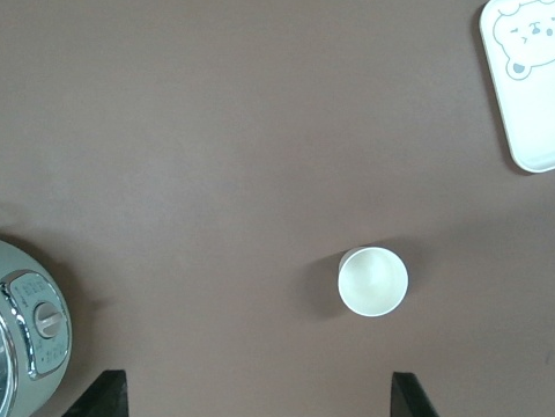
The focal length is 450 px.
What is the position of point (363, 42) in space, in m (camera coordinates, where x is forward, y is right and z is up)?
(0.558, 0.107, 0.204)

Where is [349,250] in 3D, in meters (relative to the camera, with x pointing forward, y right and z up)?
(0.567, 0.092, -0.054)

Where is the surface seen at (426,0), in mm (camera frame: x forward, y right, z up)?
(554, 183, 255)

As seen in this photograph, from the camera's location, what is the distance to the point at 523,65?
0.55m

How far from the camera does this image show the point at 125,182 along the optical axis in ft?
1.88

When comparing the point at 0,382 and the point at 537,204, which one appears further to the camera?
the point at 537,204

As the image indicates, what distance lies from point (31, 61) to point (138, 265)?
28.6cm

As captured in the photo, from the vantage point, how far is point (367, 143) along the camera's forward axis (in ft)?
1.85

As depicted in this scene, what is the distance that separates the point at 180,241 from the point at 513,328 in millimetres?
446

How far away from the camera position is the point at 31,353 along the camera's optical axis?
47.8 cm

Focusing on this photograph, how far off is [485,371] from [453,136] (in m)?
0.31

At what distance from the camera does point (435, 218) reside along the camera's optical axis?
0.56 metres

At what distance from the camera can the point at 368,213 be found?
0.57 m

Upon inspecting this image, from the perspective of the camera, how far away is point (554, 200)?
22.04 inches

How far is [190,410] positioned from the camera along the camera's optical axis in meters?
0.58

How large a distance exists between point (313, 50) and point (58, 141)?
34.1cm

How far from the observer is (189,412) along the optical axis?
0.59 metres

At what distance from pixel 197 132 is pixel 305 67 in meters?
0.16

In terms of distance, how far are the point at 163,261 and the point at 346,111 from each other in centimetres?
29.9
